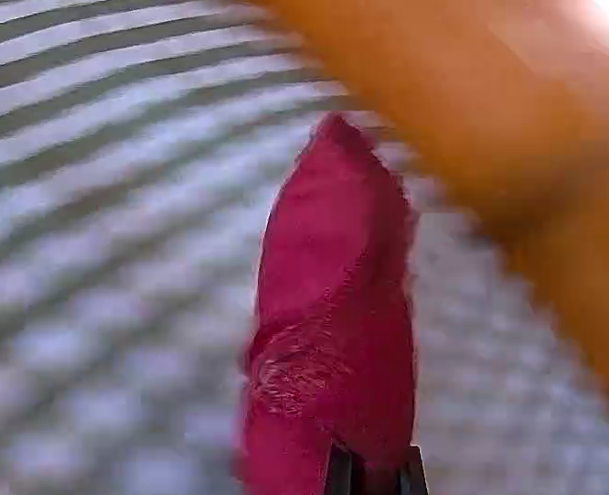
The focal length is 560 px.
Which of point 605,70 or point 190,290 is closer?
point 190,290

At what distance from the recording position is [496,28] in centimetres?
38.7

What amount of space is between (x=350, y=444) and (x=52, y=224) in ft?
0.49

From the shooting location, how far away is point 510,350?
0.33 m

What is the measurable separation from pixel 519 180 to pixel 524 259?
0.07 meters

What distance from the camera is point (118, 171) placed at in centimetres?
24.1

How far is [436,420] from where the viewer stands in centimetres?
25.4

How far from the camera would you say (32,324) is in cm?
17.7

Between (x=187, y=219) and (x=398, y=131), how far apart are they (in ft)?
0.84

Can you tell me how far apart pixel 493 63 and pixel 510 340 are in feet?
0.69

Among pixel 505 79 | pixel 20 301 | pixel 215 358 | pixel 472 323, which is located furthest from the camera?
pixel 505 79

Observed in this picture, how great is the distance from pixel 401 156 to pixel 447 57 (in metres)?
0.09

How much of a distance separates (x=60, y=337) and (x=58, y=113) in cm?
11.3

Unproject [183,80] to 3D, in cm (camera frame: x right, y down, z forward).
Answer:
(-7.0, -9.5, 30.8)

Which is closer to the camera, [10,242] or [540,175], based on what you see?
[10,242]

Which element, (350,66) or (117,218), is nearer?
(117,218)

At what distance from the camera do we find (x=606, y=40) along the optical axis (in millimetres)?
347

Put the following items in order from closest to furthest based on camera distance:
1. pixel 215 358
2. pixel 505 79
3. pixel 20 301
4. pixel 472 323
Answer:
pixel 20 301
pixel 215 358
pixel 472 323
pixel 505 79

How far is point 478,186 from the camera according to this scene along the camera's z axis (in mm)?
434

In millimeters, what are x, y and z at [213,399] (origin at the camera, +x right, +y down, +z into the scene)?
(-34, 55, 200)

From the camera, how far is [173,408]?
0.19m

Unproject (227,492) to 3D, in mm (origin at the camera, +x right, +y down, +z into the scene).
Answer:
(-28, 83, 179)

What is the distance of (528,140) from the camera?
40.3 centimetres
